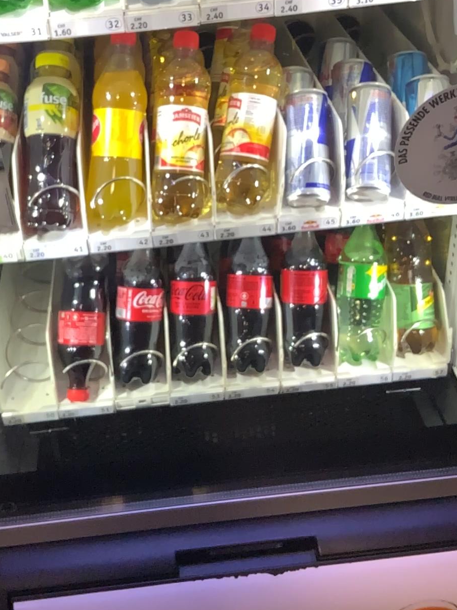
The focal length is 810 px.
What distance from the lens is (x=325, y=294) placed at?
1.15 meters

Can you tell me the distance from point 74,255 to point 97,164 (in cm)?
15

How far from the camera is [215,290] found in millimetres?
1159

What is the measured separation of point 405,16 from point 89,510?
80cm

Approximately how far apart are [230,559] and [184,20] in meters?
0.64

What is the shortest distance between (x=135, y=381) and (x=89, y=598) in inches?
12.1

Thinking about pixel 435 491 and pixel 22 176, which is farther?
pixel 435 491

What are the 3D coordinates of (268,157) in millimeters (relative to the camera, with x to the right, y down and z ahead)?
(51, -186, 1018)

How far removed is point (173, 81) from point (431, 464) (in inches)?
23.0

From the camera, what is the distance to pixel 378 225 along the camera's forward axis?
1186 mm

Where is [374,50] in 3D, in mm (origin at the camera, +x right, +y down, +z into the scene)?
(229, -396, 1253)

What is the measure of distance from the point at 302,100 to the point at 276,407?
0.46 meters

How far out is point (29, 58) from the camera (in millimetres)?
1043

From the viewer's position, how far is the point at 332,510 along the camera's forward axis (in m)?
1.05

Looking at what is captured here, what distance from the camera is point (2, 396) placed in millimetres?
1167

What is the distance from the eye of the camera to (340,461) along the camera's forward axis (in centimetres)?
105

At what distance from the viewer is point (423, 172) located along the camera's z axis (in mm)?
806

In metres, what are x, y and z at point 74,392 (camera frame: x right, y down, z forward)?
(-0.21, 0.12, 1.14)

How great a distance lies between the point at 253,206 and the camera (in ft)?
3.38
